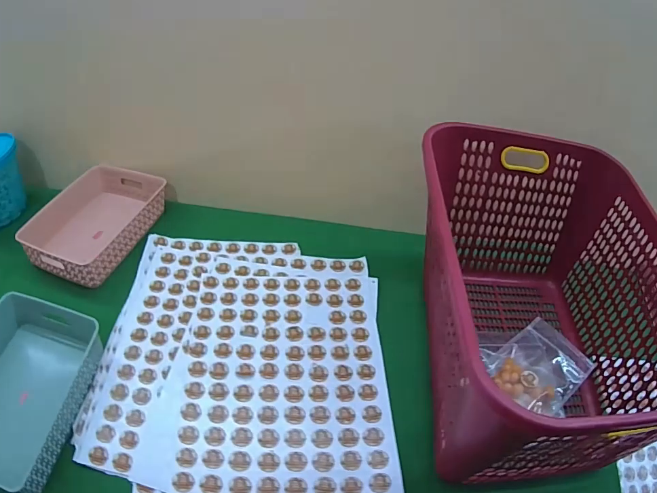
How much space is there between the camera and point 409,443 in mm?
565

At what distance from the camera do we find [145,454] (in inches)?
19.78

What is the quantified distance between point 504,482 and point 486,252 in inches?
18.43

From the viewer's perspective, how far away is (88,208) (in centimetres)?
83.0

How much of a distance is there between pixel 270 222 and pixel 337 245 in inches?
6.36

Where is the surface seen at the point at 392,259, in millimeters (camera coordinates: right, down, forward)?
(131, 26, 848)

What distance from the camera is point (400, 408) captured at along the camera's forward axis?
61.1 centimetres

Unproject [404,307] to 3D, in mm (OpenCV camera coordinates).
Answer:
(142, 113, 760)

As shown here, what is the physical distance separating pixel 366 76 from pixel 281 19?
0.621 feet

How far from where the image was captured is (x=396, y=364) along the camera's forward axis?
679mm

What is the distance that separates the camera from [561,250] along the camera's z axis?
2.580ft

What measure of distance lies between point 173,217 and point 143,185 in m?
0.116

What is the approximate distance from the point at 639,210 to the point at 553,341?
0.965 feet

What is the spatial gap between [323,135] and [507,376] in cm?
53.3

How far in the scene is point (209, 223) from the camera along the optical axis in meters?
0.901

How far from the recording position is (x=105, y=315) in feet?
2.190

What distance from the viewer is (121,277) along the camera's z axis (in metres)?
0.740

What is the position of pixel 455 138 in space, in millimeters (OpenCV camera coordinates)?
(221, -184, 678)
